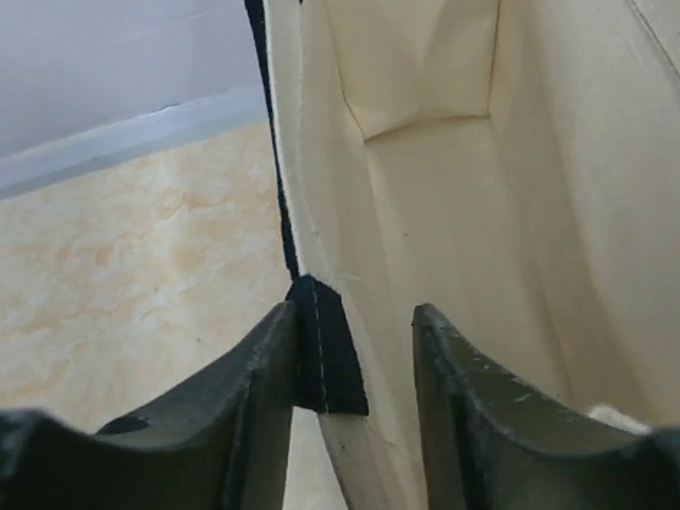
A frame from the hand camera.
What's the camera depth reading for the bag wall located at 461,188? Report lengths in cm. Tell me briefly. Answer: Approximately 44.8cm.
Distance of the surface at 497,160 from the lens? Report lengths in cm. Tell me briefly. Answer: 45.3cm, roughly.
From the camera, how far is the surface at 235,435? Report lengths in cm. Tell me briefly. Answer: About 7.9cm from the camera.
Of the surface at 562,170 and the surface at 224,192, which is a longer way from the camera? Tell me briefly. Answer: The surface at 224,192 is further away.
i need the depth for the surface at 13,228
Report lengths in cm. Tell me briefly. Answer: Roughly 49.5cm.
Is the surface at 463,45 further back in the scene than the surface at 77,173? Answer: No.
